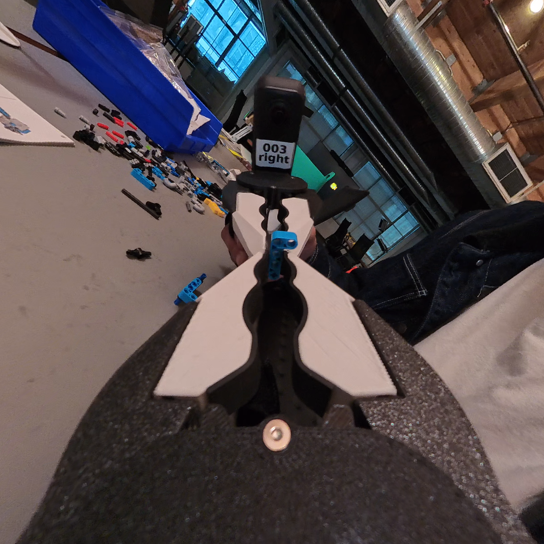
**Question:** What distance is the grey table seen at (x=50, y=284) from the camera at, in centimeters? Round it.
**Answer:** About 16 cm.

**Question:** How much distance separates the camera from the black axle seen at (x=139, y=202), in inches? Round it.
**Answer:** About 12 in.

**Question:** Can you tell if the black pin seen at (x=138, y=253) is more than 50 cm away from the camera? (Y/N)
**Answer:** N.

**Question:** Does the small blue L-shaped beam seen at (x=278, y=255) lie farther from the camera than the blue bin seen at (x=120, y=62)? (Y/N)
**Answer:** N.

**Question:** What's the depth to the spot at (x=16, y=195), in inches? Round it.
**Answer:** About 7 in.

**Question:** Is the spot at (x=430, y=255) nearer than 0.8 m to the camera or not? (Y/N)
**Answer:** Y.

